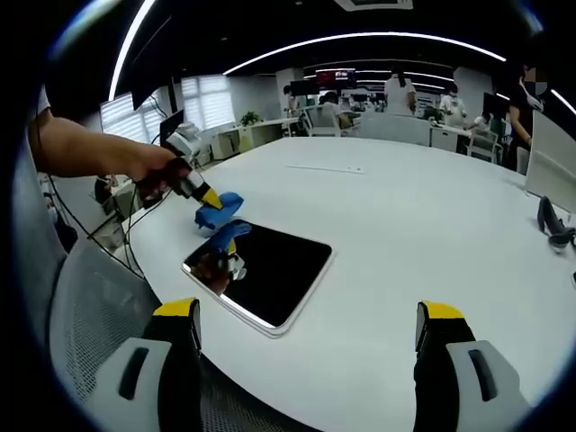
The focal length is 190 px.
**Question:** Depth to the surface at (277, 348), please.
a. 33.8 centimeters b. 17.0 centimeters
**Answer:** b

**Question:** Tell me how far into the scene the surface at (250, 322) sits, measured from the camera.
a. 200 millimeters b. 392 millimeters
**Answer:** a

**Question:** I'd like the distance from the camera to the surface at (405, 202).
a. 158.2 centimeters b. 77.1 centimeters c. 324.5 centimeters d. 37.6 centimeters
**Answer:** d

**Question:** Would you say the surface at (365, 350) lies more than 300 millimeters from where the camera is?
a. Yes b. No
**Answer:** b

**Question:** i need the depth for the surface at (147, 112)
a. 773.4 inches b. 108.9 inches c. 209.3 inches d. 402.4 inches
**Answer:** b

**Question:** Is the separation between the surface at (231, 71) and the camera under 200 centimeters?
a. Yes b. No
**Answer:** b

